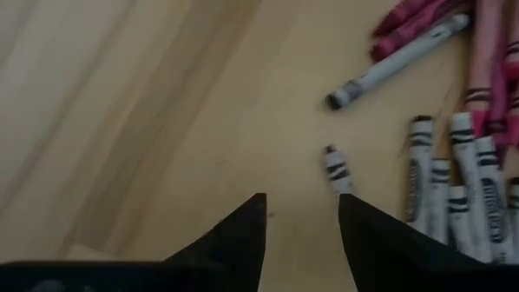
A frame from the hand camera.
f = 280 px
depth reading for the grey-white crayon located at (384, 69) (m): 0.131
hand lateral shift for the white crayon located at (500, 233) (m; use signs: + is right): 0.090
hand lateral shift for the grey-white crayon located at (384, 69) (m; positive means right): 0.039
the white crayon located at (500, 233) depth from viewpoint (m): 0.126
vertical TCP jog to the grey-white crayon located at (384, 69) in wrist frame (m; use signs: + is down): -0.050
